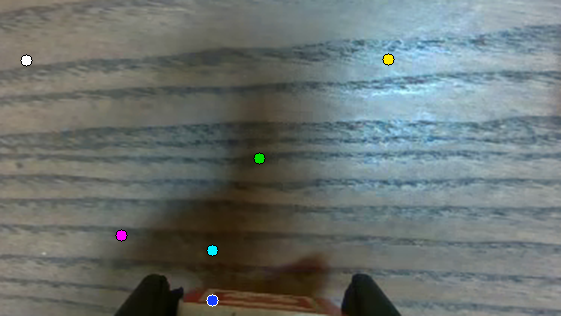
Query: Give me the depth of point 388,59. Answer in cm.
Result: 12
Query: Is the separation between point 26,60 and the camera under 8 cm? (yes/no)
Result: No
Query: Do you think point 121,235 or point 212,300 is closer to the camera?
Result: point 212,300
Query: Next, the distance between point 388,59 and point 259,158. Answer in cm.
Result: 4
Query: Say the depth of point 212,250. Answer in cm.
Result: 12
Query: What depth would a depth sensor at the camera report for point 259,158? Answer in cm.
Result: 12
